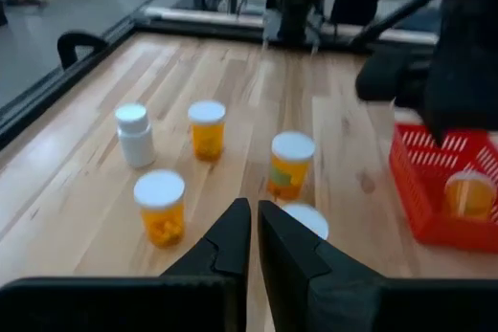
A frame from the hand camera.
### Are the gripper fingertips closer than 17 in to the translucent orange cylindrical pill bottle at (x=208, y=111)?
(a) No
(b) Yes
b

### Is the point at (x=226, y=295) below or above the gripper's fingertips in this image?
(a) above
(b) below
b

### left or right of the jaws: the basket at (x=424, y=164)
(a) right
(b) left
a

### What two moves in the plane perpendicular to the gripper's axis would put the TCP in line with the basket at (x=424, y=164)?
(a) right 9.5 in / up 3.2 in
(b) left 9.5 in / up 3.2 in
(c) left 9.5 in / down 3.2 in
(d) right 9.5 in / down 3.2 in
d

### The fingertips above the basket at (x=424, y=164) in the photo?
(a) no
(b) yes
a

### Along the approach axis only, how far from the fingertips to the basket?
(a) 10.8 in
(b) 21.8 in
a

